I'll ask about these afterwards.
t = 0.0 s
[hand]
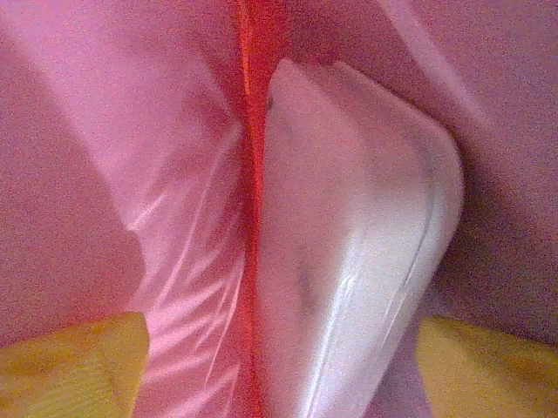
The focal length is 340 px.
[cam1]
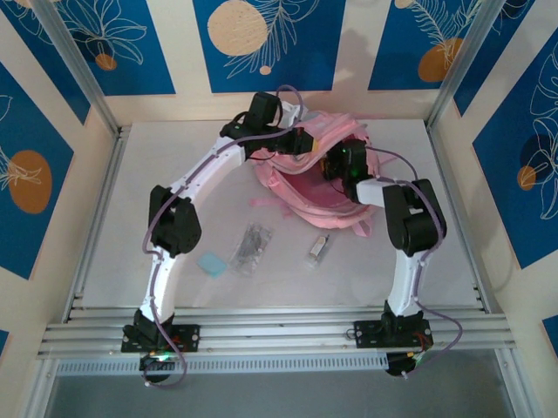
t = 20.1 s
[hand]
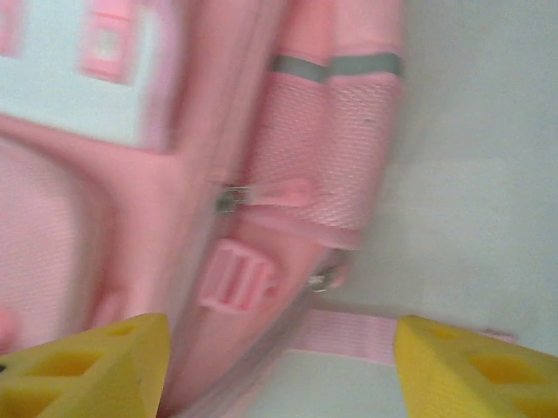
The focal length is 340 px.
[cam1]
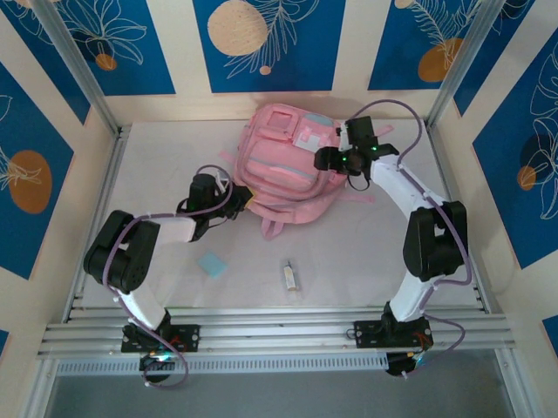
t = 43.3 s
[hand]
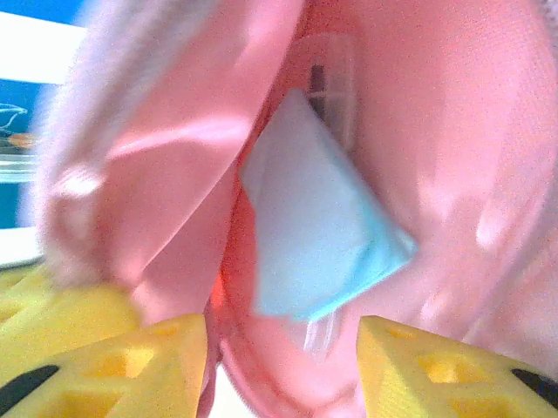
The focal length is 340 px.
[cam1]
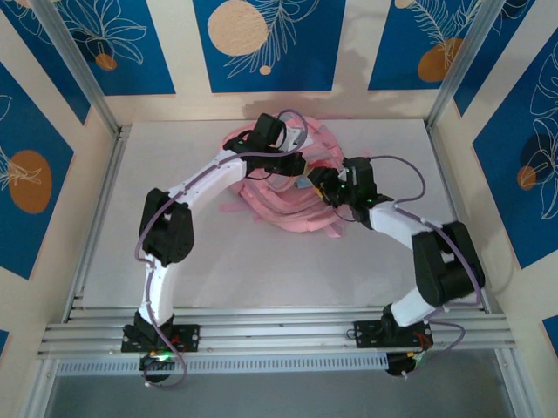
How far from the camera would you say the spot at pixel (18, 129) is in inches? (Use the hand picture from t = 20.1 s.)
The distance from the camera to the spot at pixel (18, 129) is 6.4 inches.
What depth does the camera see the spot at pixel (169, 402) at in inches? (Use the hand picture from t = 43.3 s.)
The distance from the camera to the spot at pixel (169, 402) is 2.5 inches.
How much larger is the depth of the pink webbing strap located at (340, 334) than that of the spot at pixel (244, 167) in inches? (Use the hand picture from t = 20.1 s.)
The pink webbing strap located at (340, 334) sits deeper in the scene than the spot at pixel (244, 167), by 1.4 inches.
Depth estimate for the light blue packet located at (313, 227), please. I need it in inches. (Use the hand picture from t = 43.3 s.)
The range from the camera to the light blue packet located at (313, 227) is 4.9 inches.
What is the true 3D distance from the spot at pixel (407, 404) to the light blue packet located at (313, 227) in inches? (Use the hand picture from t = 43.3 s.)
Taking depth into account, the spot at pixel (407, 404) and the light blue packet located at (313, 227) are 2.8 inches apart.
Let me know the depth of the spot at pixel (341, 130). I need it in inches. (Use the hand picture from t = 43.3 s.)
Looking through the camera, the spot at pixel (341, 130) is about 4.9 inches away.
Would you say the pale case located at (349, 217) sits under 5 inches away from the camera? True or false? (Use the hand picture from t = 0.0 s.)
true
